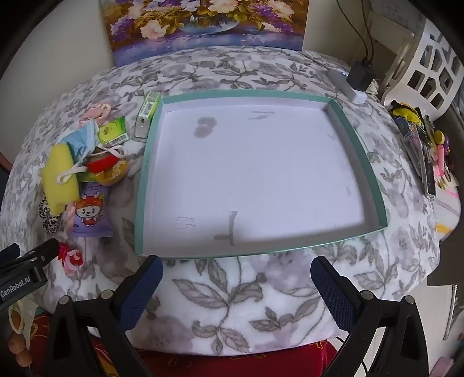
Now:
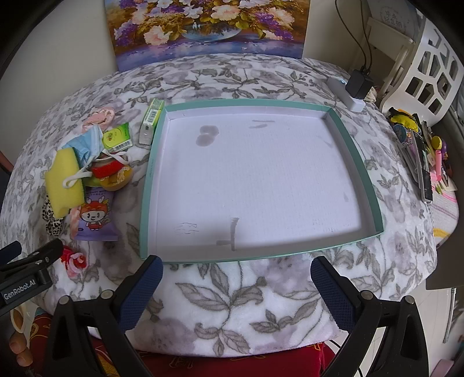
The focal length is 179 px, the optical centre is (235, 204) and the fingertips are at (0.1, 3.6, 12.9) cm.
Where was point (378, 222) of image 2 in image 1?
[382, 216]
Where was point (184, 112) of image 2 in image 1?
[182, 104]
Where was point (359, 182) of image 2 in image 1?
[362, 175]
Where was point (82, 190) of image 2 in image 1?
[77, 185]
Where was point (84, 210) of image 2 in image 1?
[79, 206]
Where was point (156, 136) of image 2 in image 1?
[152, 128]
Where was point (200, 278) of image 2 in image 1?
[197, 275]
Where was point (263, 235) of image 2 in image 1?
[263, 229]
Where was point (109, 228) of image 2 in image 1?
[104, 224]
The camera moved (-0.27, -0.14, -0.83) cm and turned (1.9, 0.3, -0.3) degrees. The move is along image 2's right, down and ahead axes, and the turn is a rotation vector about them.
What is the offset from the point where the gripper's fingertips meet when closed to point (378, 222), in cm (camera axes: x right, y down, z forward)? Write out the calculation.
Match in image 1: (382, 216)
Lens distortion: too large to triangulate
Depth ≈ 18.0 cm
Right of the camera ≈ 19.1 cm
Down from the camera ≈ 2.4 cm
Offset = (right, down, depth) - fingertips = (19.1, 2.4, 18.0) - (0.1, 3.6, 12.9) = (19.0, -1.2, 5.1) cm
Between the fingers? no
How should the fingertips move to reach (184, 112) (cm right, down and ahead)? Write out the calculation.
Match in image 1: (182, 104)
Lens distortion: too large to triangulate
Depth ≈ 25.4 cm
Right of the camera ≈ -8.2 cm
Down from the camera ≈ -14.9 cm
Offset = (right, down, depth) - fingertips = (-8.2, -14.9, 25.4) - (0.1, 3.6, 12.9) = (-8.3, -18.5, 12.5) cm
Between the fingers? no
